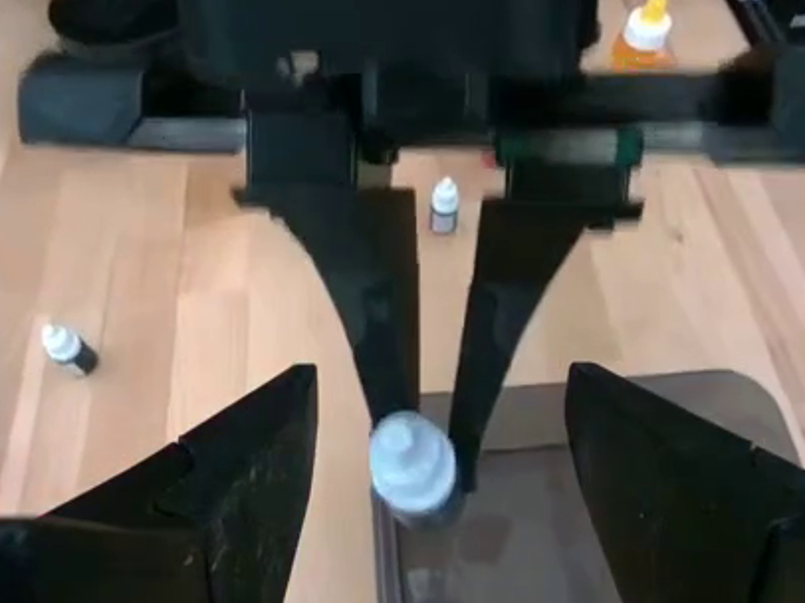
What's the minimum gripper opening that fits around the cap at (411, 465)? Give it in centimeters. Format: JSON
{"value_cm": 1.8}
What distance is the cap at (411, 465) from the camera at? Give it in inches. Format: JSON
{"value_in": 4.9}
